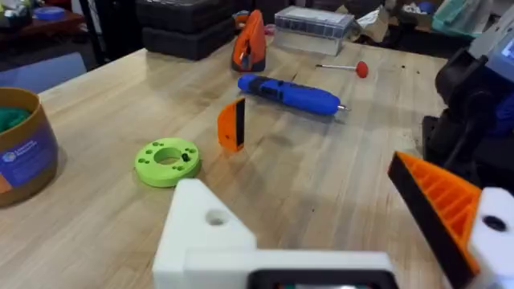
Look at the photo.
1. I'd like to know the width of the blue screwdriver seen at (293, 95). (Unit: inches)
1.8in
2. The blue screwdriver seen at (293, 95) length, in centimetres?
20.2cm
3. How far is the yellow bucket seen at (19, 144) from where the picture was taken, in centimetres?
32.4cm
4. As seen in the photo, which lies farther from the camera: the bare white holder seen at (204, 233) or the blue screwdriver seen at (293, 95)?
the blue screwdriver
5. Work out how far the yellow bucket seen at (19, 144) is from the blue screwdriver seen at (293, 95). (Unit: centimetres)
40.9cm
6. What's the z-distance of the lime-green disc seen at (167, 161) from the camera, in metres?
0.424m
